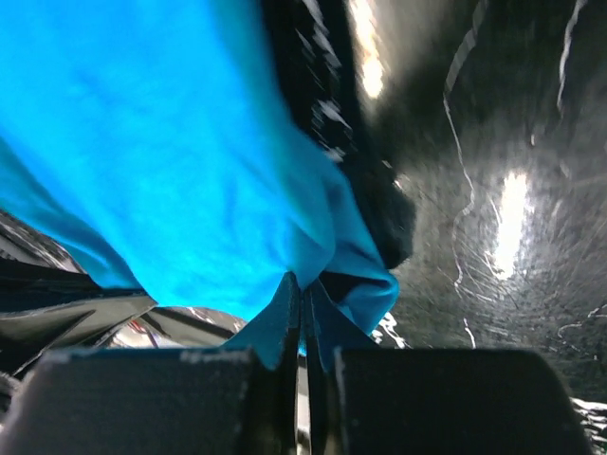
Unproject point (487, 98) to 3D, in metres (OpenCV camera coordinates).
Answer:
(0.042, -0.031, 0.086)

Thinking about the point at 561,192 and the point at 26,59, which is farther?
the point at 26,59

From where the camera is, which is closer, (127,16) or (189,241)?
(127,16)

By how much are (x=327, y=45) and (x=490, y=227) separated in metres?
0.075

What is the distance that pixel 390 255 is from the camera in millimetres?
154

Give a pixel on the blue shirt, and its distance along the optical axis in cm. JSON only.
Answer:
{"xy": [142, 142], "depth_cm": 13.8}

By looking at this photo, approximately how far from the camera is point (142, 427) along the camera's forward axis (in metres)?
0.030

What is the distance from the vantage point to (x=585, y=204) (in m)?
0.097

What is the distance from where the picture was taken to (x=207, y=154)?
0.419 feet

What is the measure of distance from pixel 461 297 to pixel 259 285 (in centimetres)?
8.7

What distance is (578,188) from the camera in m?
0.094

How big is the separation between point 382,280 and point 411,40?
91mm

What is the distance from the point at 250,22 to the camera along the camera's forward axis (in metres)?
0.091

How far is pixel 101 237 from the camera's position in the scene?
0.648 ft

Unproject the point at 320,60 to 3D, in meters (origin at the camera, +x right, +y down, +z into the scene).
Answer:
(0.003, -0.045, 0.096)

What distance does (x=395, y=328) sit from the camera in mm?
210

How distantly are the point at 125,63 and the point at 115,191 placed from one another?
0.067 m
